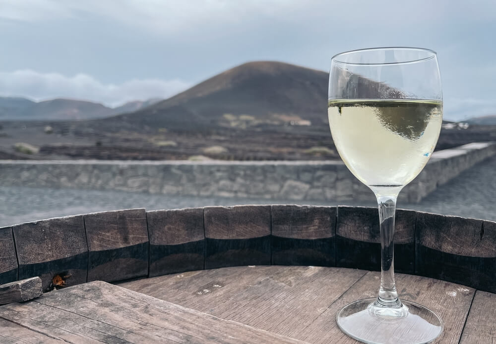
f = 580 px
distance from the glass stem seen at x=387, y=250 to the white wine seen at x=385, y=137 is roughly 7.2 centimetres
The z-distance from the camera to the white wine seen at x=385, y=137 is 34.9 centimetres.
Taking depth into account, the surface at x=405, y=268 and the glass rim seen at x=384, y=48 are 17.1 centimetres apart.
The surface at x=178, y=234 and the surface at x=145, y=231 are 2.6 centimetres apart.
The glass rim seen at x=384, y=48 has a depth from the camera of 35.5 centimetres.
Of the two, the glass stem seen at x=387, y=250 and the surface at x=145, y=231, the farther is the surface at x=145, y=231.
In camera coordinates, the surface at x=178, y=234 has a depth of 45.1 centimetres.
